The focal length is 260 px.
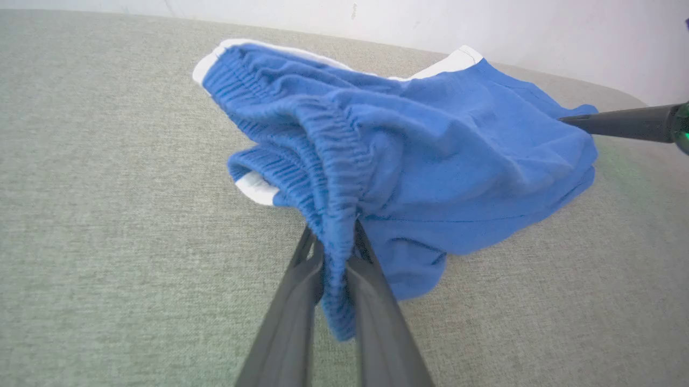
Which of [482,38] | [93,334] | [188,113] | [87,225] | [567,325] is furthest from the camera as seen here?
[482,38]

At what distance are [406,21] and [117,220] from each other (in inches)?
18.63

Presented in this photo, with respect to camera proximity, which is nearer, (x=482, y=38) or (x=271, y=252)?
(x=271, y=252)

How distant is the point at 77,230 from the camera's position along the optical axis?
120mm

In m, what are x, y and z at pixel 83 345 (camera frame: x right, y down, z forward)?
(-0.103, 0.056, 0.099)

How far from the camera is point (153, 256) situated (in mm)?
120

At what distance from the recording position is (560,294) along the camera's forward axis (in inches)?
5.99

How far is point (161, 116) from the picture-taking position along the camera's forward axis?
168mm

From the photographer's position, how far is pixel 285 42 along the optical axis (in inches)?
10.58

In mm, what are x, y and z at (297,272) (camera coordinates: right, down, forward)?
(-13, 19, 76)

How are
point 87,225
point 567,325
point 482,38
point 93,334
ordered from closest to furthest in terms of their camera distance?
1. point 93,334
2. point 87,225
3. point 567,325
4. point 482,38

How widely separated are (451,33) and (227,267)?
1.673 feet

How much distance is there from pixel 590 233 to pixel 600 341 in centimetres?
7.7

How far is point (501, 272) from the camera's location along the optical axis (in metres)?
0.151

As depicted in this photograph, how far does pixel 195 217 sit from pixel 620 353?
250mm

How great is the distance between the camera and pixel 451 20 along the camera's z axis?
0.424 m

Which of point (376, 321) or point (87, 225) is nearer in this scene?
point (376, 321)

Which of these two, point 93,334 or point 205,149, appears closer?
point 93,334

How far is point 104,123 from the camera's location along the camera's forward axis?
15.7 centimetres

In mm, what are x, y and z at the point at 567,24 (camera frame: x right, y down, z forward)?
(397, -323, 444)

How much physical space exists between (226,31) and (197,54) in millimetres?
61

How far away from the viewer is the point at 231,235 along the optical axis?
13.2 cm

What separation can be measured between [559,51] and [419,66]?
41.4 centimetres
